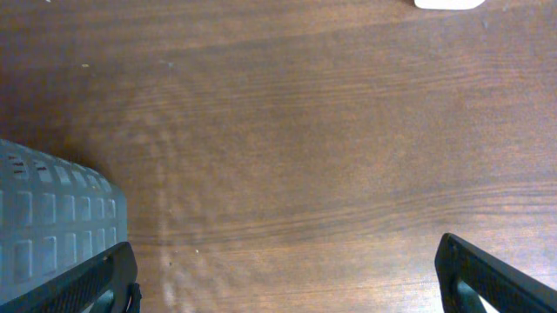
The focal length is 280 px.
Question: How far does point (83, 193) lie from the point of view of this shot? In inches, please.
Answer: The depth is 10.7 inches.

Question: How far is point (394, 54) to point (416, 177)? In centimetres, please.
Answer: Around 17.0 centimetres.

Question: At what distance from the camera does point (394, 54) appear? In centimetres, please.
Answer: 38.4 centimetres.

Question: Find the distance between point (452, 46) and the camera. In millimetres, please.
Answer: Roughly 381 millimetres.

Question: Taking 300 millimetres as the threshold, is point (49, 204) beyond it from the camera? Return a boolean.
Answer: False

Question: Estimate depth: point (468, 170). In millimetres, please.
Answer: That's 351 millimetres.

